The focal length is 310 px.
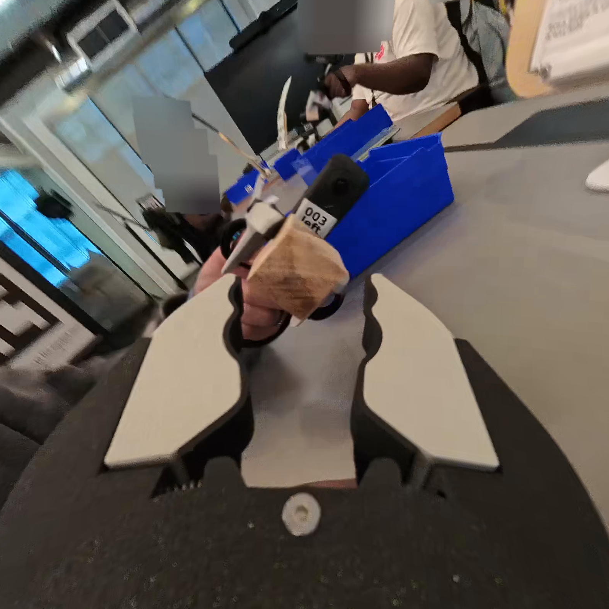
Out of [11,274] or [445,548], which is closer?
[445,548]

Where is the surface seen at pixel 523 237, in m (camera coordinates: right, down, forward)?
(0.237, -0.073, 0.332)

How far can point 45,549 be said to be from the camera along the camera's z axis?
1.94 inches

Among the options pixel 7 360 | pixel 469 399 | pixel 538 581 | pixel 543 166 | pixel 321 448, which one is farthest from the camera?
pixel 7 360

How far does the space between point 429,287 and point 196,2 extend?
5497 millimetres

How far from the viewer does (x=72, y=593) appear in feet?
0.138

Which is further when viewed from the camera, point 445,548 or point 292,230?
point 292,230

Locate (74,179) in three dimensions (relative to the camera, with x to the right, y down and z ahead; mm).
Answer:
(-3325, -1826, 4473)

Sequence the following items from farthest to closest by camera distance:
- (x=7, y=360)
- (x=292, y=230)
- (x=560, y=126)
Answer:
1. (x=7, y=360)
2. (x=560, y=126)
3. (x=292, y=230)

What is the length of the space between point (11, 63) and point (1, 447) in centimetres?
530.7

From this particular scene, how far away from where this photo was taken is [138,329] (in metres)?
3.925

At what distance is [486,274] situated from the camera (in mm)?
323

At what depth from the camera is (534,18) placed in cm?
28.8

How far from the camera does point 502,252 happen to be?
33.6 cm

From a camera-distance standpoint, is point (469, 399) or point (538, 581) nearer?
point (538, 581)

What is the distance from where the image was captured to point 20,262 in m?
0.648

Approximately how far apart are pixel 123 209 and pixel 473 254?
5.580 m

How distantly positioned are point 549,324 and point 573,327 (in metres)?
0.014

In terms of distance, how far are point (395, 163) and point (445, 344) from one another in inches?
22.03

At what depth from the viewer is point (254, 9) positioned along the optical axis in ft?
12.709

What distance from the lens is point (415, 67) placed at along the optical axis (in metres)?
1.069

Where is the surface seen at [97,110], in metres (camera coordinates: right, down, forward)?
(-2.897, -2.723, 4.306)

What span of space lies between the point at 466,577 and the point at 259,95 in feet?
14.091
